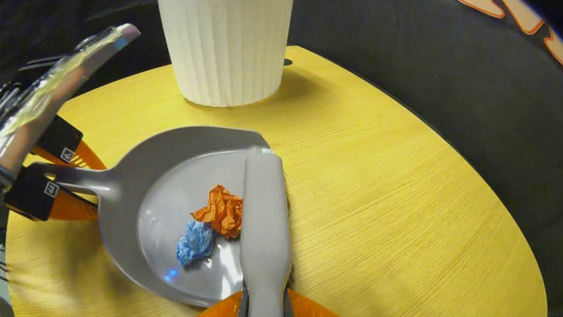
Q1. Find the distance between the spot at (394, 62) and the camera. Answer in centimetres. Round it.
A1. 43 cm

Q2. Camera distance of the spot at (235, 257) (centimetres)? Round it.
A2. 18 cm

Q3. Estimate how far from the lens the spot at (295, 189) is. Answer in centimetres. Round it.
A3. 25 cm

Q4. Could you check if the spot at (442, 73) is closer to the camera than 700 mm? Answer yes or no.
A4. yes

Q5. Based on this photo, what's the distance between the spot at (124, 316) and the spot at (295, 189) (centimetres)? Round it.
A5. 23 cm

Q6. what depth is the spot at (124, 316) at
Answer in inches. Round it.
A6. 5 in

